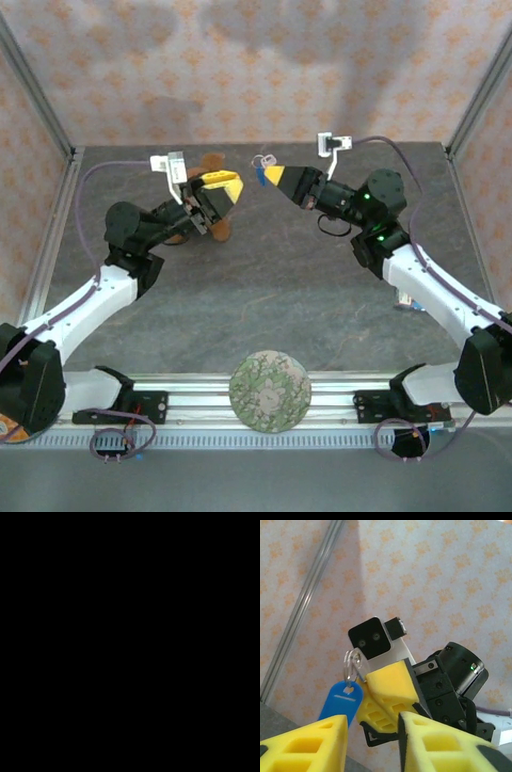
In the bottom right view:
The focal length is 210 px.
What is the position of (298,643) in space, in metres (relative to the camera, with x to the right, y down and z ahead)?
(-0.352, -0.009, 0.812)

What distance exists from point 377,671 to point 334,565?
758 mm

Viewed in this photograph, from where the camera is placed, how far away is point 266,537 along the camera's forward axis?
21.36 inches

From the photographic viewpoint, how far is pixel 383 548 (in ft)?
2.506

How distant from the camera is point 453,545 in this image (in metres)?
0.725

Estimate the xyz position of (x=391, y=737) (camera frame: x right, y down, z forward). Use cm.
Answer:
(0.5, 7.7, 17.3)

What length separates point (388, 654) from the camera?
0.230 metres

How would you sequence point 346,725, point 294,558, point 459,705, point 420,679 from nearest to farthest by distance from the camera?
point 346,725 < point 459,705 < point 420,679 < point 294,558

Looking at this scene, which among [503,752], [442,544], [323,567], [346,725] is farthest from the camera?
[323,567]

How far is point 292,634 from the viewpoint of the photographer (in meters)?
0.795

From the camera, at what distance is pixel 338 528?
778 mm

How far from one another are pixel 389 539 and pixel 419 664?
2.215 ft

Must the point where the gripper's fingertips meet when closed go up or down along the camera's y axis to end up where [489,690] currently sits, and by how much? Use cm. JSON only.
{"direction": "down", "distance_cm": 11.3}

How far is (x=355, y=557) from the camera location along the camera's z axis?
2.563 ft

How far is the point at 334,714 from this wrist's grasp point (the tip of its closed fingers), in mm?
32

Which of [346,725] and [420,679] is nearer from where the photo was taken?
[346,725]

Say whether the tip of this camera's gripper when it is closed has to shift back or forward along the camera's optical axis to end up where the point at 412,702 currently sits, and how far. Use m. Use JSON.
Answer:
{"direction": "forward", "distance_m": 0.051}

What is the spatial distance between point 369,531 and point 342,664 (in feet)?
1.682

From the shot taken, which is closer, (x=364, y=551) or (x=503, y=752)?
(x=503, y=752)

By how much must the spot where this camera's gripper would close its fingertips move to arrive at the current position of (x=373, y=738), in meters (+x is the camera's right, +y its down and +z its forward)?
(-0.008, 0.058, 0.113)

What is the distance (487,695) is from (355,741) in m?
0.495

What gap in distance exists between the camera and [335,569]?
0.793 m

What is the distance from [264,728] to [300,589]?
20.00 inches

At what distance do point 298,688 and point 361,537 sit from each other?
0.643 meters

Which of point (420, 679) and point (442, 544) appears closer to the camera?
point (420, 679)

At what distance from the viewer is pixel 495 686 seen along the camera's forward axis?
70.6 cm

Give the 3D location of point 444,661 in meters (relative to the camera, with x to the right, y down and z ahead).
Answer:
(0.080, 0.021, 0.291)
